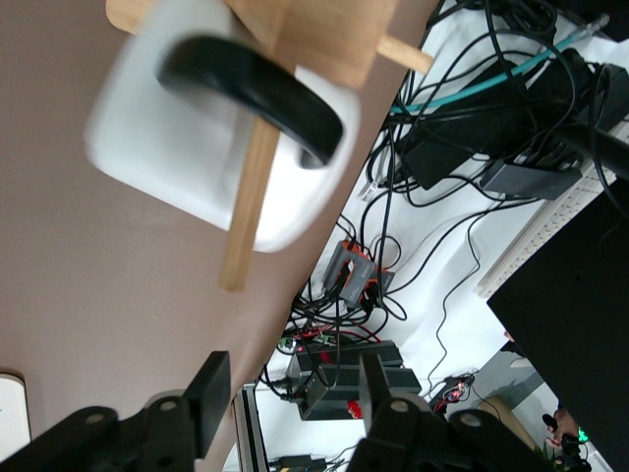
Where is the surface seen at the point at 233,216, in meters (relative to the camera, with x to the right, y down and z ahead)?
(-0.022, -0.006, 0.098)

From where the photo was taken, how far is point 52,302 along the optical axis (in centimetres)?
53.0

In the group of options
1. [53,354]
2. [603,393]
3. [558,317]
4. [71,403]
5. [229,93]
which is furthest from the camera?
[71,403]

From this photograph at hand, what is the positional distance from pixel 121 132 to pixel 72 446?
10.1 cm

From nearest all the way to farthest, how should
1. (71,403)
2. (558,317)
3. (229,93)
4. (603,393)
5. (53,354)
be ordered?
(229,93) → (603,393) → (558,317) → (53,354) → (71,403)

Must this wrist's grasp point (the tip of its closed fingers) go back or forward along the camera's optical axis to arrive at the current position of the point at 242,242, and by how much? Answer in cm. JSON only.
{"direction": "back", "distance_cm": 6.6}

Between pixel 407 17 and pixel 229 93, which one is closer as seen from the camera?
pixel 229 93

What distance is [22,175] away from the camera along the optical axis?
411 millimetres

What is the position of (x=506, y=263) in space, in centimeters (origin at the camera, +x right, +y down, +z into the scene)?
(38.2, 4.6, 76.7)

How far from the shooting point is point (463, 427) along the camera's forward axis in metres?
0.10

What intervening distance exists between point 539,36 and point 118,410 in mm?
917

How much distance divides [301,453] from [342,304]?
0.71 m

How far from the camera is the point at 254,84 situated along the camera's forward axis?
86mm

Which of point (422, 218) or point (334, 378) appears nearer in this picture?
point (422, 218)

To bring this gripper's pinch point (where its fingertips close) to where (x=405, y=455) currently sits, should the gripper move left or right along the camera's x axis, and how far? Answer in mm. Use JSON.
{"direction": "right", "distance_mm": 31}

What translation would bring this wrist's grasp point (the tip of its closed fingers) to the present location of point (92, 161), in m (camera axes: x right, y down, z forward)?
(-0.242, -0.150, 0.260)

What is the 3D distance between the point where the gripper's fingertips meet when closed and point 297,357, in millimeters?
630

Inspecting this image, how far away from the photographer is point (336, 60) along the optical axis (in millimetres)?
92

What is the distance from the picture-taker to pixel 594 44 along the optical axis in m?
0.51

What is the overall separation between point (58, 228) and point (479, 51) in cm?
56.8

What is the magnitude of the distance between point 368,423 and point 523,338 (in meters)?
0.51

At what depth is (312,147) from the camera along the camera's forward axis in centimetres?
9.7

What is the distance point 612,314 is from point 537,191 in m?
0.23

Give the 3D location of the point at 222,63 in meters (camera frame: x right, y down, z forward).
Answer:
(-0.021, -0.040, 0.086)

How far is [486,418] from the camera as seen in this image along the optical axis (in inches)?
4.16

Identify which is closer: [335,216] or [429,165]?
[429,165]

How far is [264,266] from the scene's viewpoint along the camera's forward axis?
606 mm
